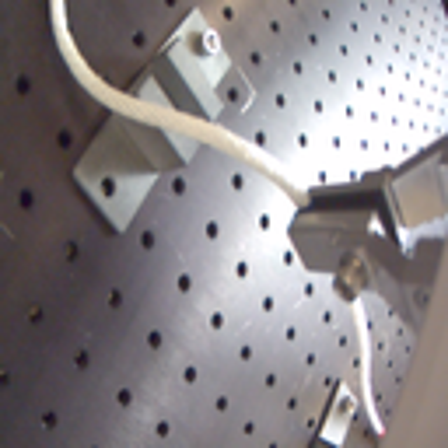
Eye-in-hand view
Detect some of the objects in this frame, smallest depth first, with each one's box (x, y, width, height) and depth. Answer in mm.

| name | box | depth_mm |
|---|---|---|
| white rope | [49, 0, 259, 206] | 122 |
| metal bracket | [74, 10, 157, 221] | 147 |
| metal bracket | [308, 382, 49, 66] | 233 |

